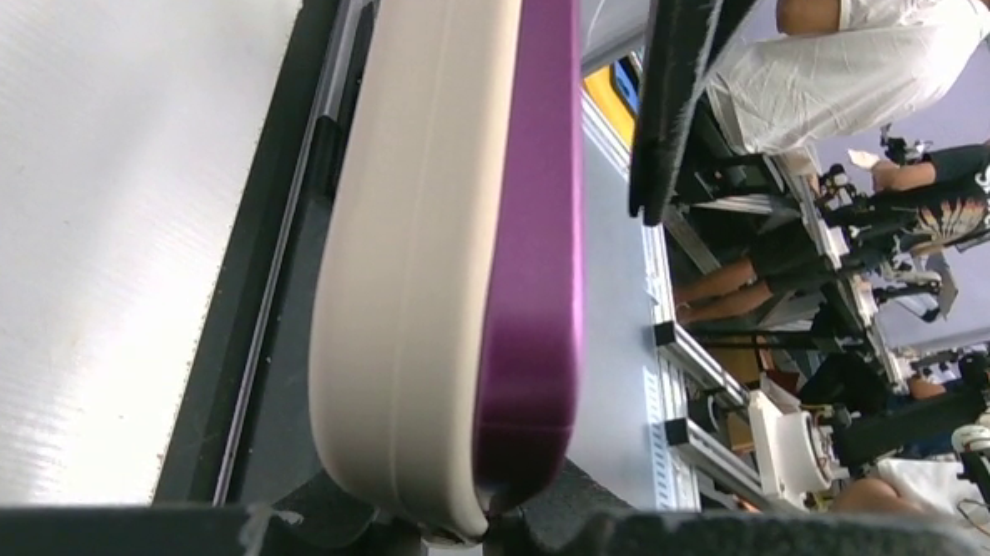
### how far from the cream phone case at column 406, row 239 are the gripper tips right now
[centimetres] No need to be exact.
9

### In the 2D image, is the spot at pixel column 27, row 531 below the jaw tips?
yes

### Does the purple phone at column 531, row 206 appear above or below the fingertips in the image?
above

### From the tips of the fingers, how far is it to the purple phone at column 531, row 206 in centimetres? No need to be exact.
9

